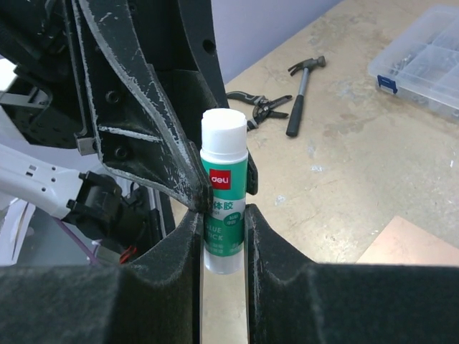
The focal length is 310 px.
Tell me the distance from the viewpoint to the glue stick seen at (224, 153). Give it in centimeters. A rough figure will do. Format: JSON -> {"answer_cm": 12}
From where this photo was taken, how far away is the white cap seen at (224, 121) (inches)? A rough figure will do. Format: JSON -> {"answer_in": 5}
